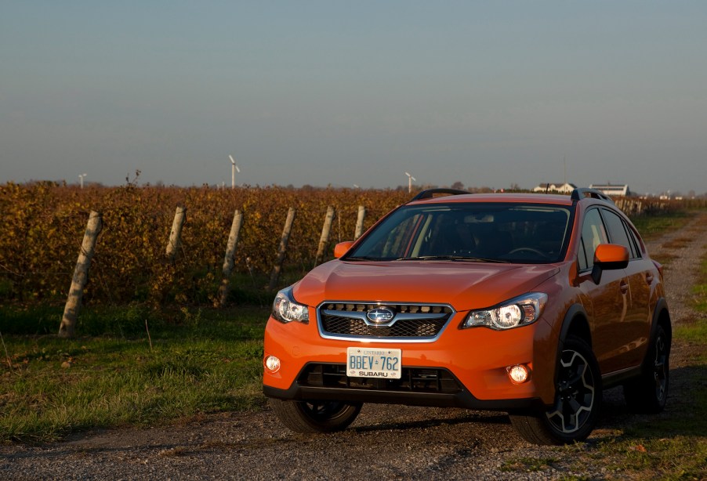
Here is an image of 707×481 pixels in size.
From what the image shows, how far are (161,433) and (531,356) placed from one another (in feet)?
9.03

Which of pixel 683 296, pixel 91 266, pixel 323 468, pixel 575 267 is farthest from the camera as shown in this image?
pixel 683 296

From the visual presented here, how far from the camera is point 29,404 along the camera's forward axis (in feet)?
25.8

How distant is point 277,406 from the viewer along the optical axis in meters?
6.50

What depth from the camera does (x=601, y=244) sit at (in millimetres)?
6785

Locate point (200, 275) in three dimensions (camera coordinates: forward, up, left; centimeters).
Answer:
(1773, -65, 286)

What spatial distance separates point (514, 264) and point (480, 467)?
150 centimetres

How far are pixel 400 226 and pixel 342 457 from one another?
2325 mm

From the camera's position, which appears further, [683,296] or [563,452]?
[683,296]

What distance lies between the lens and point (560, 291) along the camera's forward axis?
609 centimetres

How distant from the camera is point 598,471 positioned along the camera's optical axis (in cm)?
548

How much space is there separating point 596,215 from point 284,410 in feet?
9.90

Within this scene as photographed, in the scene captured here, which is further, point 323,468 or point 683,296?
point 683,296

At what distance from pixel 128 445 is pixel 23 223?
28.6ft

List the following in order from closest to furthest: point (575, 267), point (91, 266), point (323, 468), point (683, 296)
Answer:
point (323, 468)
point (575, 267)
point (91, 266)
point (683, 296)

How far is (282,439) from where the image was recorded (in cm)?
651

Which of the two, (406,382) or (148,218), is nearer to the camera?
(406,382)

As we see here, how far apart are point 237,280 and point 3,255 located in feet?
19.3

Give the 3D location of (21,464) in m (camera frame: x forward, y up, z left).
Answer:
(5.60, -1.32, 1.95)

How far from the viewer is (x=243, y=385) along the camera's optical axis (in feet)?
29.0

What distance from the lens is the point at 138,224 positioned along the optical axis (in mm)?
14453

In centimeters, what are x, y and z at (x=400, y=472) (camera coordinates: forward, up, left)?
(545, -133, -27)

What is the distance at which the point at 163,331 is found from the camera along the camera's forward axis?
1256 centimetres
